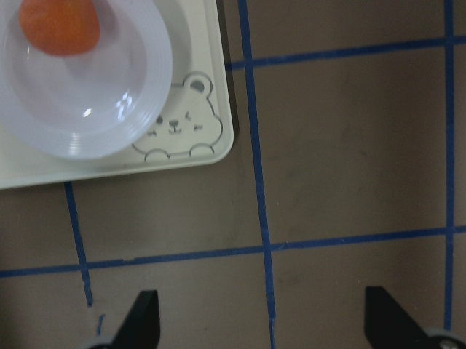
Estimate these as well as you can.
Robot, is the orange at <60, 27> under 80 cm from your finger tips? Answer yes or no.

Yes.

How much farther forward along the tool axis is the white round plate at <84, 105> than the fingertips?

~26.8 cm.

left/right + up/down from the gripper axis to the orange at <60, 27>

18.4 cm to the left, then 18.3 cm up.

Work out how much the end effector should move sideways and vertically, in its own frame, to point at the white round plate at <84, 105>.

19.6 cm to the left, then 11.3 cm up.

